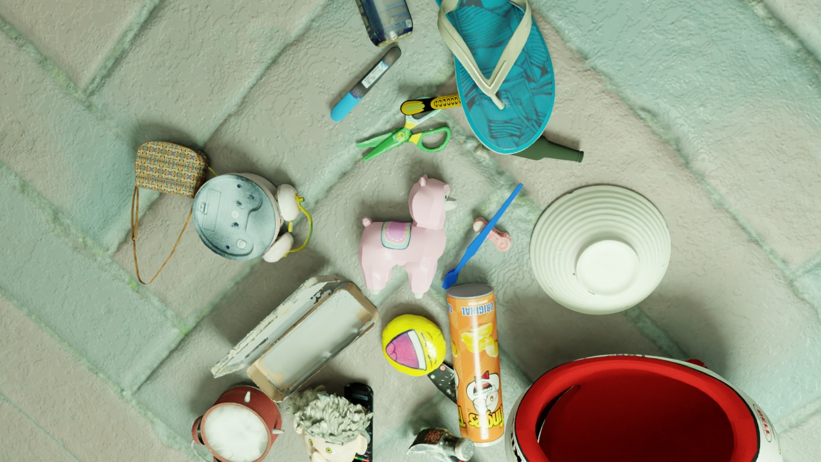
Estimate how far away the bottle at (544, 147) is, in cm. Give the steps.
Opposite edges: (513, 154), (583, 157)
True size across the view ≈ 8.7 cm
Size in the image = √((583 − 513)² + (157 − 154)²) = 70 px
Focal length ≈ 590 px
Distance = focal length × true size / size in the image = 590 × 8.7 / 70 = 73.3 cm
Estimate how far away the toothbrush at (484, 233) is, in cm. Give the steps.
Opposite edges: (518, 184), (443, 289)
True size across the view ≈ 16.5 cm
Size in the image = √((518 − 443)² + (289 − 184)²) = 129 px
Distance = focal length × true size / size in the image = 590 × 16.5 / 129 = 75.5 cm
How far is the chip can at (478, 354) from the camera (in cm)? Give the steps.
Opposite edges: (469, 283), (484, 446)
True size across the view ≈ 22.1 cm
Size in the image = √((484 − 469)² + (446 − 283)²) = 164 px
Distance = focal length × true size / size in the image = 590 × 22.1 / 164 = 79.5 cm
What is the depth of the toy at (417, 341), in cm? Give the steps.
Opposite edges: (381, 345), (446, 345)
True size across the view ≈ 9.0 cm
Size in the image = 446 − 381 = 65 px
Distance = focal length × true size / size in the image = 590 × 9.0 / 65 = 81.7 cm
